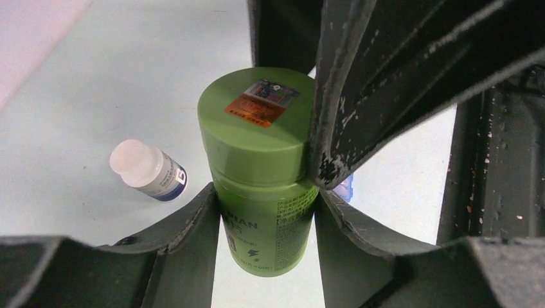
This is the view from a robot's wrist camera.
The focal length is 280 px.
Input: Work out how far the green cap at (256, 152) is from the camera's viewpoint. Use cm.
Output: The green cap at (256, 152) lies at roughly 9 centimeters from the camera.
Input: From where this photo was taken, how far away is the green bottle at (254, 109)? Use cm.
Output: The distance between the lens and the green bottle at (254, 109) is 10 centimeters.
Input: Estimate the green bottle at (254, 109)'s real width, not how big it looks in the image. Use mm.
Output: The estimated width of the green bottle at (254, 109) is 36 millimeters.
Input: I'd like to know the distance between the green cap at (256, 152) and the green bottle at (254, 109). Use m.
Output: The actual distance between the green cap at (256, 152) and the green bottle at (254, 109) is close to 0.02 meters.
